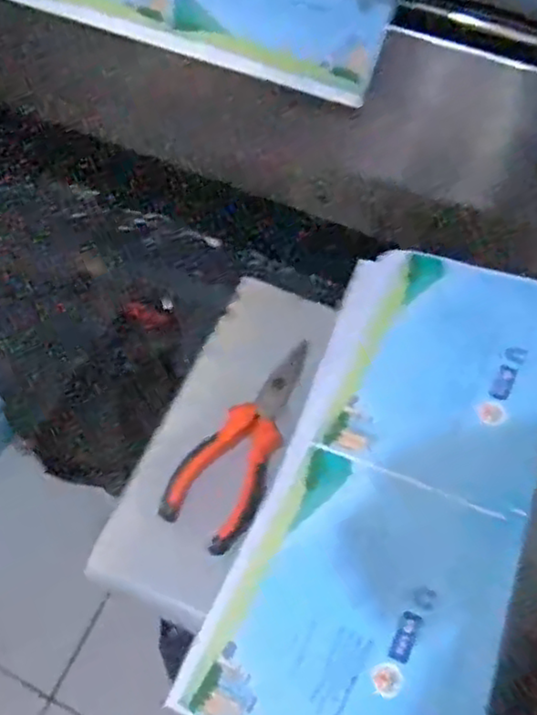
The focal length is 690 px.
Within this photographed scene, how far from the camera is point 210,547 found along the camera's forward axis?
425 millimetres

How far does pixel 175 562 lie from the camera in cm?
42.6

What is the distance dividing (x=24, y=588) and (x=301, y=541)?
787mm

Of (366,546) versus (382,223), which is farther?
(382,223)

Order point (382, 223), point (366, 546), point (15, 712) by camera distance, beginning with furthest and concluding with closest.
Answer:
point (15, 712) > point (382, 223) > point (366, 546)

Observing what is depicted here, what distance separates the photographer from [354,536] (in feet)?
1.19

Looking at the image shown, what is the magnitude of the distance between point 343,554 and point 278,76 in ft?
1.14

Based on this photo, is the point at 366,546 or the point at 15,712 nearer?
the point at 366,546

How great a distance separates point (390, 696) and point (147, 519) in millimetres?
185

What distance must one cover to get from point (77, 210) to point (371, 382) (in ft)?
1.40

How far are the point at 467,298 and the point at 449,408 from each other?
0.08 m

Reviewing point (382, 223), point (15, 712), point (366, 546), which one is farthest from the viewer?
point (15, 712)

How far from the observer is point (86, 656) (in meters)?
1.00

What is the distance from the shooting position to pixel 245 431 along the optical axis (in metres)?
0.46

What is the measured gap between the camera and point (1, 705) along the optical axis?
0.97 meters

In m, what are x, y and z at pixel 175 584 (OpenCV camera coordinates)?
(-0.059, 0.140, 0.420)

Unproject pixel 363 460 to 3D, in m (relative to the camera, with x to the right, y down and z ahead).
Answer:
(0.051, 0.057, 0.386)

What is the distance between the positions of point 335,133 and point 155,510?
333 millimetres

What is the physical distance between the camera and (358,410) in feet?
1.34

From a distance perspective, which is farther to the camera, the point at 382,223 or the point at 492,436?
the point at 382,223

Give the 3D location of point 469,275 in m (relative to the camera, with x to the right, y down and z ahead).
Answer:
(0.126, -0.052, 0.450)

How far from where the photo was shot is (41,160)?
700mm

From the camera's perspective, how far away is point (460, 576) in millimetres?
351
